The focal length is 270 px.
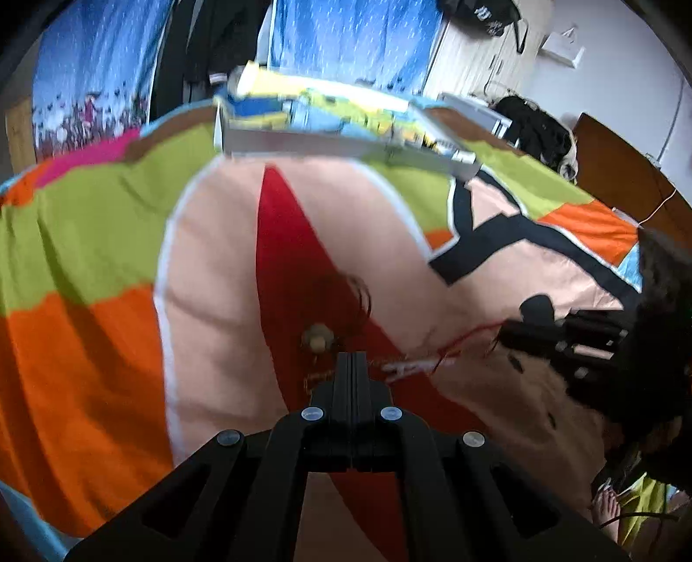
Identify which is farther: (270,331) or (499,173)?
(499,173)

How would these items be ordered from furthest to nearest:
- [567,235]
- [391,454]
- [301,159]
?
[567,235] → [301,159] → [391,454]

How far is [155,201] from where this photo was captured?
0.628 feet

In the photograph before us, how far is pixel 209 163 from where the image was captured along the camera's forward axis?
22.5 cm

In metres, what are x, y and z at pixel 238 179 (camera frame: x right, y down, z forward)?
(-0.102, -0.098, 0.228)

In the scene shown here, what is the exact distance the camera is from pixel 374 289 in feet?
0.830

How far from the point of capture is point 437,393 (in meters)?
0.195

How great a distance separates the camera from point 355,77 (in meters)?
0.811

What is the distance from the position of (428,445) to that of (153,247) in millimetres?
223

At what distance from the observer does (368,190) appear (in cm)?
27.9

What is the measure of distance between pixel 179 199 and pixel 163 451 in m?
0.198

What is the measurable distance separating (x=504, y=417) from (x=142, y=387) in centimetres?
27.7

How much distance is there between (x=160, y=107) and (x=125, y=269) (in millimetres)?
923

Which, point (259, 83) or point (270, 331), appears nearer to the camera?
point (270, 331)

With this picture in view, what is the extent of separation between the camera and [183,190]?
20.2 cm

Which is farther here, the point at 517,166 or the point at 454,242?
the point at 517,166

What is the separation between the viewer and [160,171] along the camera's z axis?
0.718 ft

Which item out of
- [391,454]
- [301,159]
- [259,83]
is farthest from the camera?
[259,83]

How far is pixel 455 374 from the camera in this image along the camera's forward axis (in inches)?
8.22

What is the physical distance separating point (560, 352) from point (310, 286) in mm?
202

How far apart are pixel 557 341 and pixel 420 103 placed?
0.646 m

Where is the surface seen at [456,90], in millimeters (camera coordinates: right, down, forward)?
(539, -940, 985)

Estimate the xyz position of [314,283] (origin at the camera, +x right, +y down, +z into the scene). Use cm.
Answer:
(-2.7, 0.2, 23.1)
